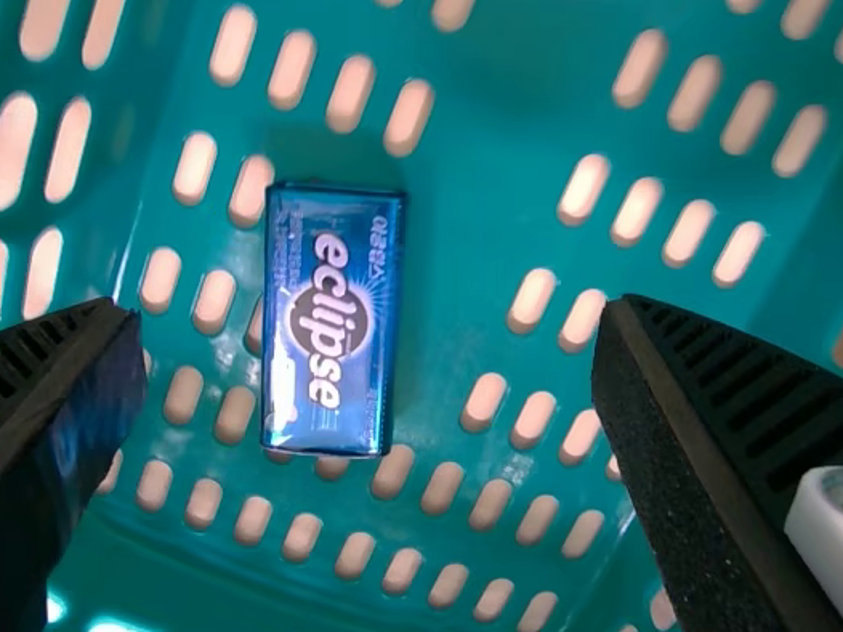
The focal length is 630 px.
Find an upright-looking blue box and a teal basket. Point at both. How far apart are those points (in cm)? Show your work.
Upright-looking blue box: pixel (335, 241), depth ≈ 16.9 cm
Teal basket: pixel (645, 89), depth ≈ 18.0 cm
Gap in the image plane ≈ 9.8 cm
Depth gap = 18.0 − 16.9 = 1.1 cm
Total distance = √(gap in the image plane² + depth gap²) = √(9.8² + 1.1²) = 9.9 cm
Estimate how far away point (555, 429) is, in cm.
20.8
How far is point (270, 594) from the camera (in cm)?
22.1
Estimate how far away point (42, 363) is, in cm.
9.3
